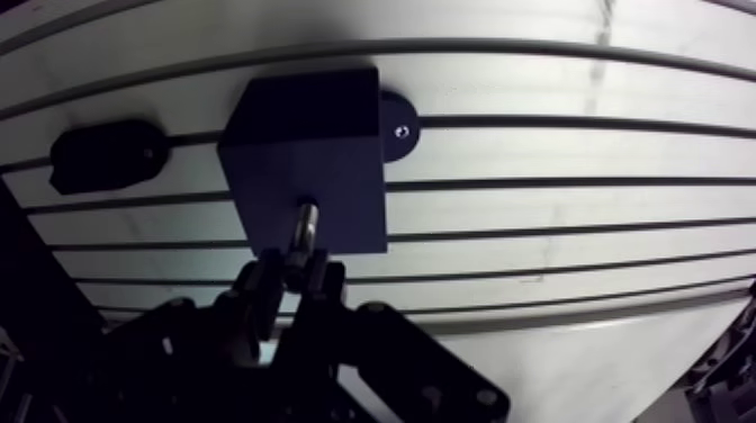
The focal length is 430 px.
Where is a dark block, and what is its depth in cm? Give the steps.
Pixel: (300, 147)
Endpoints: (224, 169), (382, 160)
Size in pixels = √((382 − 224)² + (169 − 160)²) = 158 px
Real size ≈ 7.3 cm
Distance = focal length × real size / size in pixels = 430 × 7.3 / 158 = 19.9 cm
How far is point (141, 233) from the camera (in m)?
0.323
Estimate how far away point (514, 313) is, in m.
0.399
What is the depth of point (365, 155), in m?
0.187
